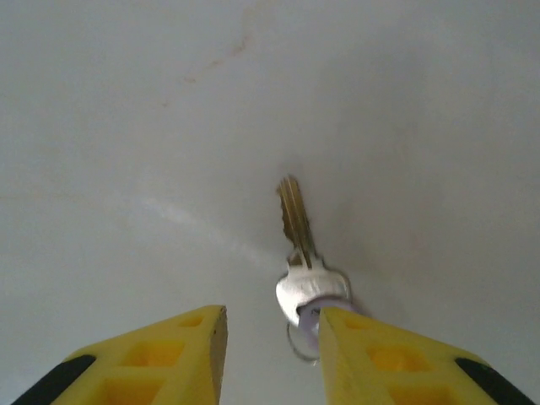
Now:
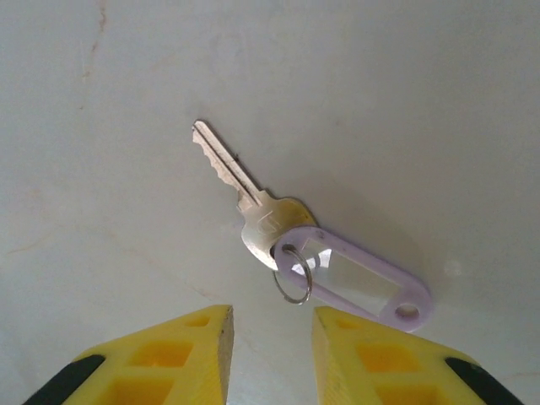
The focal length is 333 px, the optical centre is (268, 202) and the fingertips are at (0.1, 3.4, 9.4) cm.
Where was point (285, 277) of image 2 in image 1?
[300, 333]
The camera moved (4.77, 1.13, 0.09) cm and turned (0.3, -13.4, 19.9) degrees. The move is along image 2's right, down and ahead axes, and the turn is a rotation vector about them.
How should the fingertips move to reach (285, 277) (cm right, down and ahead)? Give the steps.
Same point in image 1: (300, 333)
Lens distortion: small
Corrected for the turn = (300, 333) rotated by (-0.3, 13.4, -19.9) degrees = (428, 310)
Parallax in x = 428 - 285 = 143 px
Pixels from centre = 428 - 268 = 160 px
Depth = (focal length * move right - pixels from centre * move ahead) / parallax = (333 * 4.77 - 160 * 0.09) / 143 = (1588.41 - 14.4) / 143 = 1574.01 / 143 = 11.0 cm
Right of the camera = (x - centre x) * depth / focal length = (285 - 268) * 11.0 / 333 = 0.6 cm
Down from the camera = (y - centre y) * depth / focal length = (277 - 202) * 11.0 / 333 = 2.5 cm
Offset = (right, down, depth) - fingertips = (0.6, 2.5, 11.0) - (0.1, 3.4, 9.4) = (0.5, -0.9, 1.6) cm
Would closing now pinch that exact spot? no
